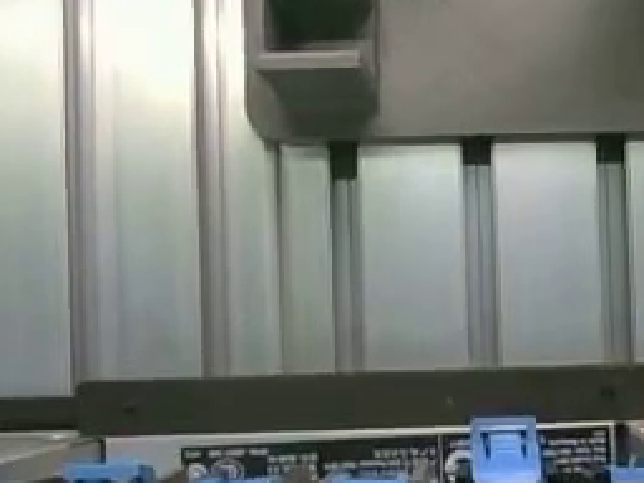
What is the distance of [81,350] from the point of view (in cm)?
30.3

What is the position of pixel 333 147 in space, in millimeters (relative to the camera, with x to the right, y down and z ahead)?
(4, -28, 300)

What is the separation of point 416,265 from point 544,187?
44 millimetres

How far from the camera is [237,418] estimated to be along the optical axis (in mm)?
281

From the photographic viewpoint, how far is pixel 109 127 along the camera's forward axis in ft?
1.016

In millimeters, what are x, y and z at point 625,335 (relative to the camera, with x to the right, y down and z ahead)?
(89, 27, 281)

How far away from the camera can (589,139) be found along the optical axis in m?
0.288

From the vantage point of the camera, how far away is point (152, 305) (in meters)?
0.302

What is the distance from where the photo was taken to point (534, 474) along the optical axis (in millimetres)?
145

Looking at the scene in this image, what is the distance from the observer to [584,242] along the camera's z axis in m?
0.286

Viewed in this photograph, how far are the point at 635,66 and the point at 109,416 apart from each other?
0.182 metres

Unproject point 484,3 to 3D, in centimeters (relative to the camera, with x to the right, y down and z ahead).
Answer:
(4.8, -7.0, 29.4)

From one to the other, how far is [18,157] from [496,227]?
143mm

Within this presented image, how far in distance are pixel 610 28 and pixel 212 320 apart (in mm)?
145

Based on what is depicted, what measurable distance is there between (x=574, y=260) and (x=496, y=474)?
0.495 feet

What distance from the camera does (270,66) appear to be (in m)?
0.263

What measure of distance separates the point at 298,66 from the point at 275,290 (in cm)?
7.0

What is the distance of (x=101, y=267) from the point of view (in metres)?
0.305
